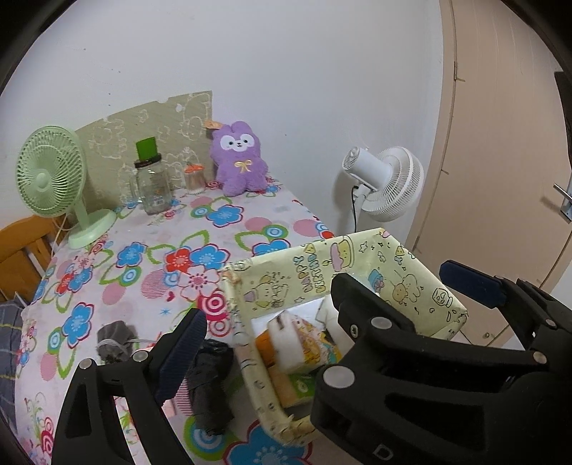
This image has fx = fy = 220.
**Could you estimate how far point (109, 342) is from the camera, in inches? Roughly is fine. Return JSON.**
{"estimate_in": 7}

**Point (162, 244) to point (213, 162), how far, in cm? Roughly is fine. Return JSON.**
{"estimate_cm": 34}

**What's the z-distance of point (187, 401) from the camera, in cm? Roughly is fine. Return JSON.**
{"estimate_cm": 18}

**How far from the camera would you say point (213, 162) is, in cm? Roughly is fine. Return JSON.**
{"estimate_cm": 61}

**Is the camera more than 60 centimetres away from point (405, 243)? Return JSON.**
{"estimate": true}

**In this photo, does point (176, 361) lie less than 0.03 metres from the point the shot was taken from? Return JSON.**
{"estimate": false}

